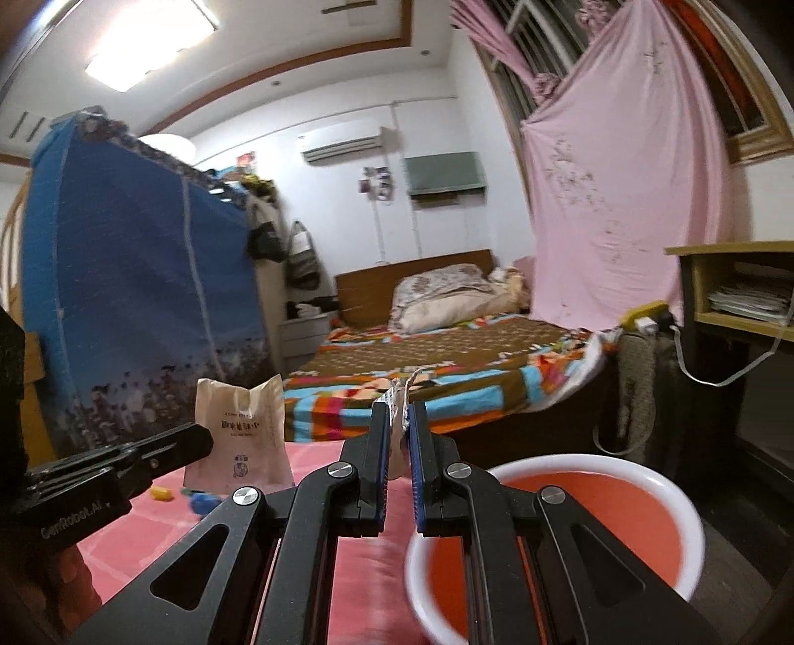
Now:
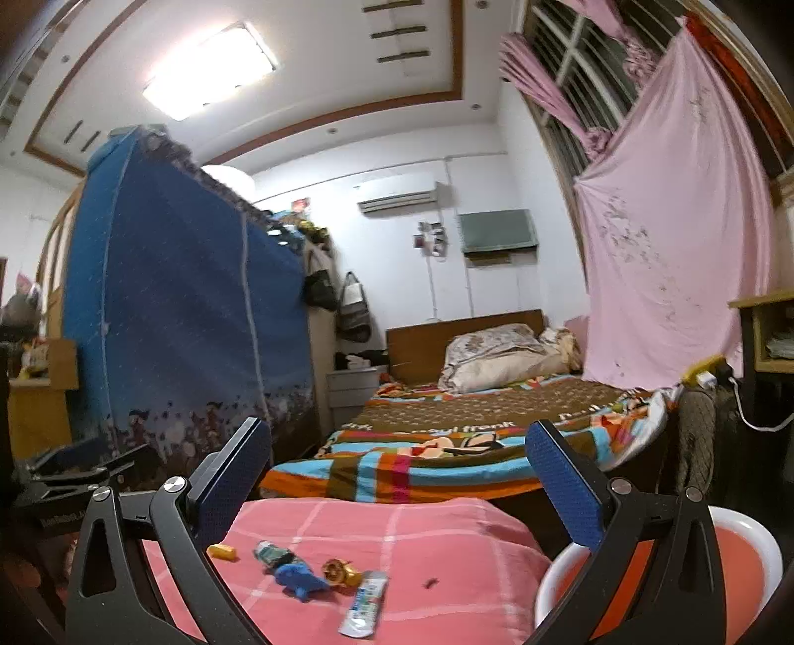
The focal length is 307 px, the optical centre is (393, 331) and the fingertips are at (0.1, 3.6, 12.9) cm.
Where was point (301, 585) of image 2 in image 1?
[208, 512]
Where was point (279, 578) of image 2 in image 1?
[194, 508]
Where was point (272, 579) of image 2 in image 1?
[194, 512]
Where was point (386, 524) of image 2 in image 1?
[290, 460]
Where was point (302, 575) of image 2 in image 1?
[207, 502]
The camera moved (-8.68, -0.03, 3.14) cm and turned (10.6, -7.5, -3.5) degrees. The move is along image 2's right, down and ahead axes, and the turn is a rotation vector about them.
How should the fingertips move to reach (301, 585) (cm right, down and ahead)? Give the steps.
Match in image 1: (208, 512)
Lens distortion: too large to triangulate
Estimated depth ≈ 17.0 cm
Right of the camera ≈ -7.3 cm
Down from the camera ≈ 20.0 cm
From the fingertips = (right, down, depth) − fingertips = (-7.3, 20.0, 17.0) − (0.1, 3.6, 12.9) = (-7.4, 16.4, 4.1) cm
Between the fingers? no
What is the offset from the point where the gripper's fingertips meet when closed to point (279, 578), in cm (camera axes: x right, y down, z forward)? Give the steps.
Match in image 1: (194, 508)
Lens distortion: too large to triangulate
Estimated depth ≈ 17.4 cm
Right of the camera ≈ -9.3 cm
Down from the camera ≈ 20.0 cm
From the fingertips = (right, down, depth) − fingertips = (-9.3, 20.0, 17.4) − (0.1, 3.6, 12.9) = (-9.4, 16.4, 4.5) cm
Between the fingers? no
